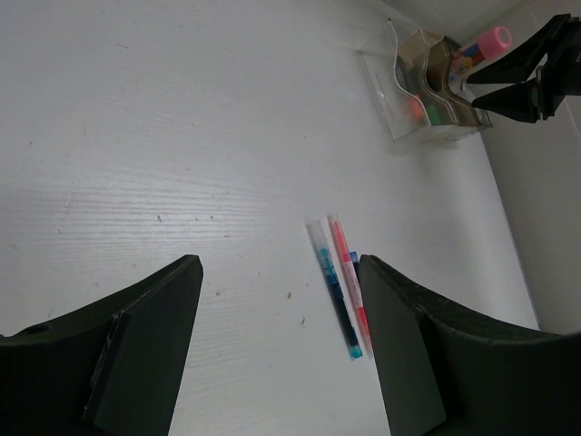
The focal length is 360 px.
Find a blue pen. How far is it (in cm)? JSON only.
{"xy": [313, 224], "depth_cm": 36.1}
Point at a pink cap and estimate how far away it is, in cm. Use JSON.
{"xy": [495, 41], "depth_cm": 54.9}
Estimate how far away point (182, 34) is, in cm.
32.5
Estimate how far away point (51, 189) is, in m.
0.225
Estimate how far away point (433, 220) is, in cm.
51.5
